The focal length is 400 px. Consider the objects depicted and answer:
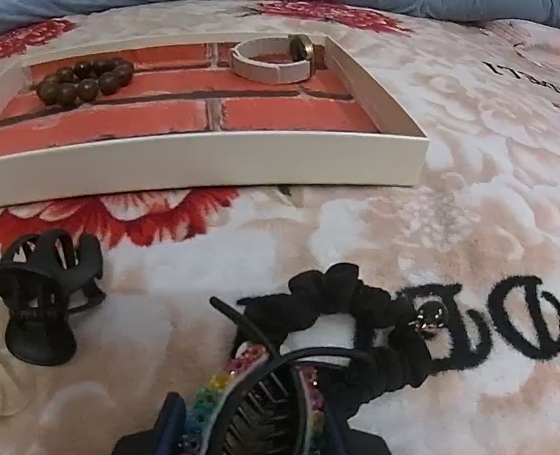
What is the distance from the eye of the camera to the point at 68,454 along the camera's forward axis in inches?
4.04

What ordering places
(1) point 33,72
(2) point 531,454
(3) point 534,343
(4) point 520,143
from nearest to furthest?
(2) point 531,454 < (3) point 534,343 < (4) point 520,143 < (1) point 33,72

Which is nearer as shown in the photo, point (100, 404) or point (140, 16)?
point (100, 404)

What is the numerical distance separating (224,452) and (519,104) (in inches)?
18.38

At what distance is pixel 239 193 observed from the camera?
0.221 m

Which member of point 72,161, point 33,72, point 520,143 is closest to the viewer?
point 72,161

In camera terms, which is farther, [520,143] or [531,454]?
[520,143]

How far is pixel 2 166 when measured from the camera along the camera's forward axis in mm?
184

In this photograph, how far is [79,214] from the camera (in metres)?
0.200

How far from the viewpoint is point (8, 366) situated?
0.119m

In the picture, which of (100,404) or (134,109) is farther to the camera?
(134,109)

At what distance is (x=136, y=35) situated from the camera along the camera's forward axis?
19.31 inches

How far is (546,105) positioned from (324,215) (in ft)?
1.350

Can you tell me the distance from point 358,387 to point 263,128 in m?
0.200

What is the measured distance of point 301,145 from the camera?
212 mm

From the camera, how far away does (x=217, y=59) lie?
0.390m

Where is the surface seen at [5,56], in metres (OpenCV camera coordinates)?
(-0.417, -0.293, 0.491)

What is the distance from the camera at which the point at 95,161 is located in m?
0.197

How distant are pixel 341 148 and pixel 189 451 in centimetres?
17.2

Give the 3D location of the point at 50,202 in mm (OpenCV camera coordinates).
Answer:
(-131, -19, 206)

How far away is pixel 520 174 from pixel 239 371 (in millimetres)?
262

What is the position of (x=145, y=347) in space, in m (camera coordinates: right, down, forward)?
(-0.051, 0.045, 0.142)

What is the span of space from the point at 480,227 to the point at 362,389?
0.133 metres
